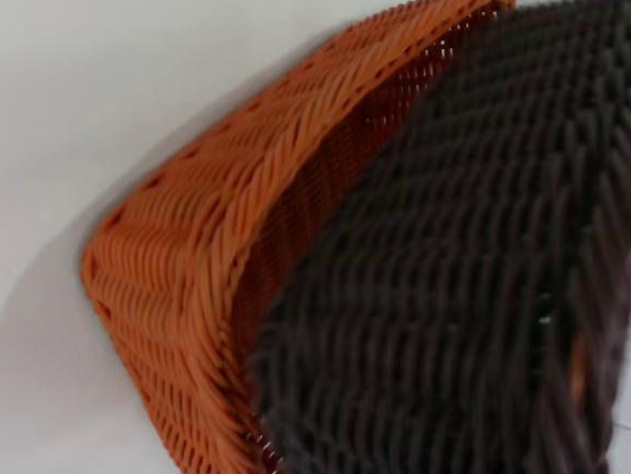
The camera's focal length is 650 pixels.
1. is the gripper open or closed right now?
can't tell, since the gripper's fingers aren't visible here.
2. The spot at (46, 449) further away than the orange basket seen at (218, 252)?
Yes
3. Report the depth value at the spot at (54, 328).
I'd say 26.5 cm.
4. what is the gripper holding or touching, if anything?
can't tell from this view
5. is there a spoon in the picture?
no, there's no spoon in view.
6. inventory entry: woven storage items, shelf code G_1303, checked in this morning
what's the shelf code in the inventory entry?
the shelf code is G_1303.
